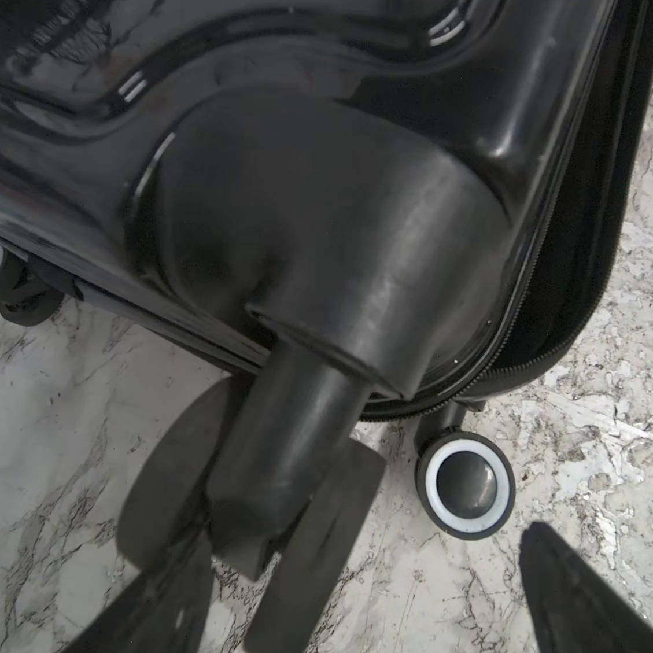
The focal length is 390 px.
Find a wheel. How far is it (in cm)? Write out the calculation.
Pixel: (465, 475)
Edges: (426, 510), (507, 460)
Apparent size = sqrt((507 - 426)**2 + (510 - 460)**2) = 95 px
Physical size ~ 5.6 cm
Distance = focal length * physical size / apparent size = 390 * 5.6 / 95 = 23.0 cm
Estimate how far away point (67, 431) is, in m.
0.30
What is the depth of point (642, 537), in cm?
24.3
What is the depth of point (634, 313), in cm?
28.5
